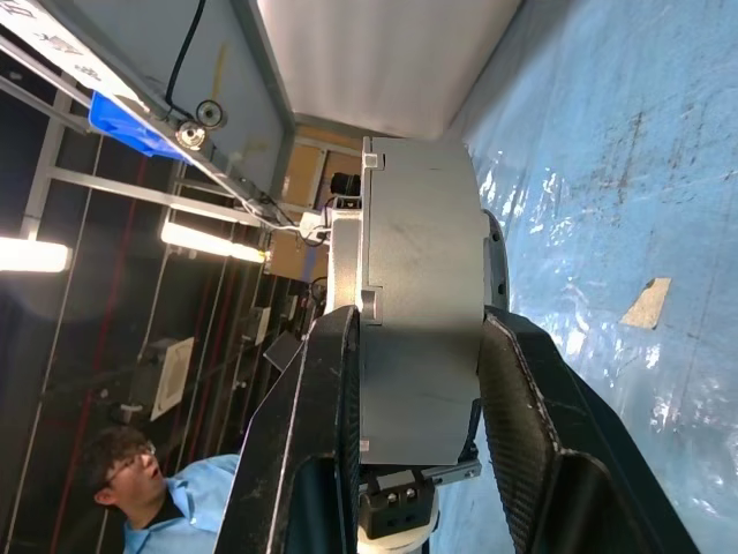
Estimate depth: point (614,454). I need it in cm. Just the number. 6.0
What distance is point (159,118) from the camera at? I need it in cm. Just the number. 49.8
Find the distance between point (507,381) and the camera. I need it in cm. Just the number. 7.7
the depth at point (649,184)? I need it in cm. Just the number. 22.2
